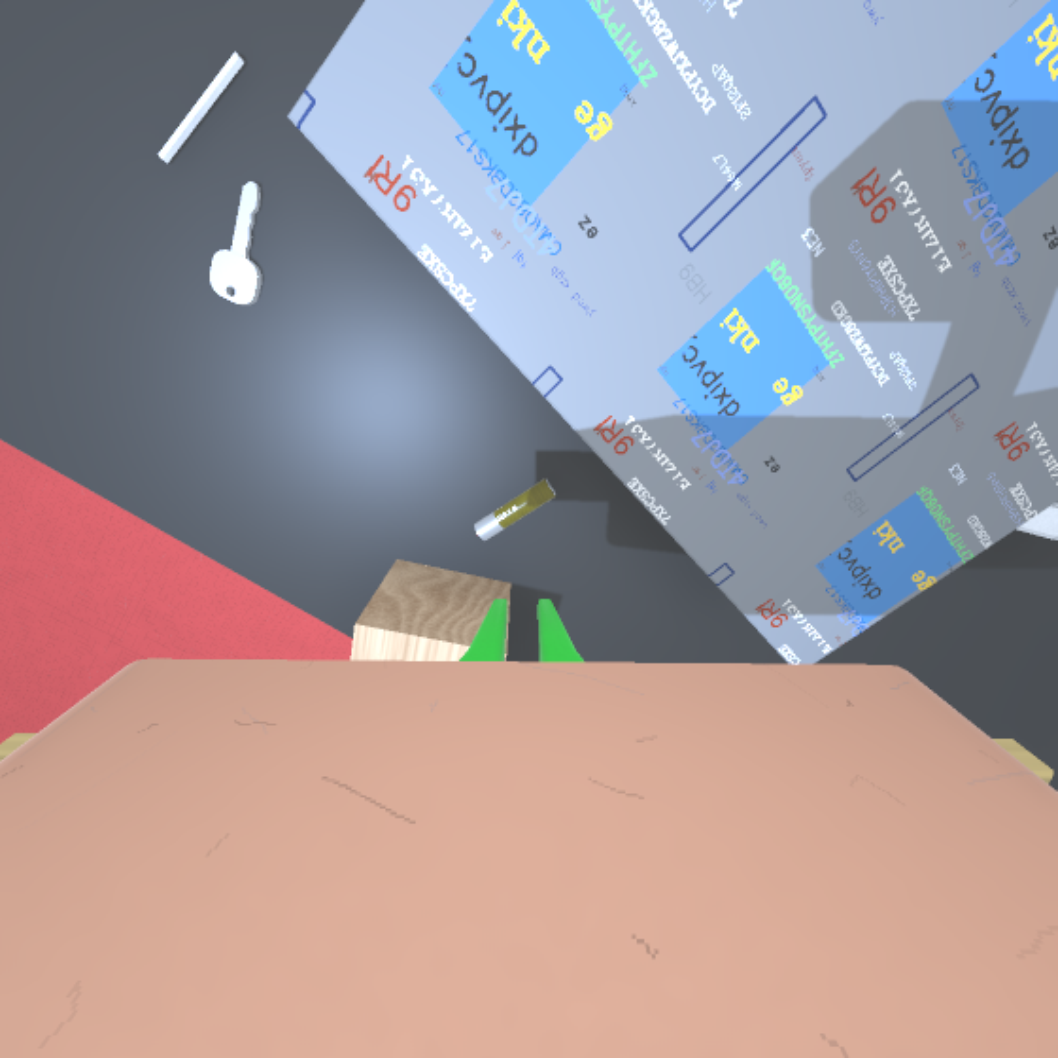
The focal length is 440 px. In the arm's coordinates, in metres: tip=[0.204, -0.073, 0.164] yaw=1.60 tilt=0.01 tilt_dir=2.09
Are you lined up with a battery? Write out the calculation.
Battery: at (514, 509)
Going straight down, the gripper lands at: (522, 481)
Gap right in the picture ≈ -0.003 m
Gap up in the picture ≈ -0.011 m
Picture right, in the arm's axes = (cos(yaw), sin(yaw)) = (cos(1.60), sin(1.60)) = (-0.029, 1.000)
Picture up, in the arm's axes = (-sin(yaw), cos(yaw)) = (-1.000, -0.029)
Move = gap right × picture right + gap up × picture up = -0.003 × (-0.029, 1.000) + (-0.011) × (-1.000, -0.029) = (0.011, -0.003) m
Target = tip + move = (0.204, -0.073) + (0.011, -0.003) = (0.215, -0.076) m
Length of the move = √(0.011² + (-0.003)²) = 0.011 m
Lined up (within 0.02 m)? 0.011 < 0.02, so yes
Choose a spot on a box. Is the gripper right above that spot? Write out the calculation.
Box: at (745, 261)
Going straight down, the gripper lands at: (522, 481)
Gap right in the picture ≈ 0.066 m
Gap up in the picture ≈ 0.086 m
Picture right, in the arm's axes = (cos(yaw), sin(yaw)) = (cos(1.60), sin(1.60)) = (-0.029, 1.000)
Picture up, in the arm's axes = (-sin(yaw), cos(yaw)) = (-1.000, -0.029)
Move = gap right × picture right + gap up × picture up = 0.066 × (-0.029, 1.000) + 0.086 × (-1.000, -0.029) = (-0.088, 0.064) m
Target = tip + move = (0.204, -0.073) + (-0.088, 0.064) = (0.116, -0.009) m
Length of the move = √((-0.088)² + 0.064²) = 0.109 m
Lined up (within 0.02 m)? 0.109 ≥ 0.02, so no
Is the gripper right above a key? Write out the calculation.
Key: at (237, 259)
Going straight down, the gripper lands at: (522, 481)
Gap right in the picture ≈ -0.121 m
Gap up in the picture ≈ 0.096 m
Picture right, in the arm's axes = (cos(yaw), sin(yaw)) = (cos(1.60), sin(1.60)) = (-0.029, 1.000)
Picture up, in the arm's axes = (-sin(yaw), cos(yaw)) = (-1.000, -0.029)
Move = gap right × picture right + gap up × picture up = -0.121 × (-0.029, 1.000) + 0.096 × (-1.000, -0.029) = (-0.092, -0.124) m
Target = tip + move = (0.204, -0.073) + (-0.092, -0.124) = (0.112, -0.197) m
Length of the move = √((-0.092)² + (-0.124)²) = 0.154 m
Lined up (within 0.02 m)? 0.154 ≥ 0.02, so no
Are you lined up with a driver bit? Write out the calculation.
Driver bit: at (201, 108)
Going straight down, the gripper lands at: (522, 481)
Gap right in the picture ≈ -0.124 m
Gap up in the picture ≈ 0.146 m
Picture right, in the arm's axes = (cos(yaw), sin(yaw)) = (cos(1.60), sin(1.60)) = (-0.029, 1.000)
Picture up, in the arm's axes = (-sin(yaw), cos(yaw)) = (-1.000, -0.029)
Move = gap right × picture right + gap up × picture up = -0.124 × (-0.029, 1.000) + 0.146 × (-1.000, -0.029) = (-0.142, -0.128) m
Target = tip + move = (0.204, -0.073) + (-0.142, -0.128) = (0.062, -0.201) m
Length of the move = √((-0.142)² + (-0.128)²) = 0.191 m
Lined up (within 0.02 m)? 0.191 ≥ 0.02, so no
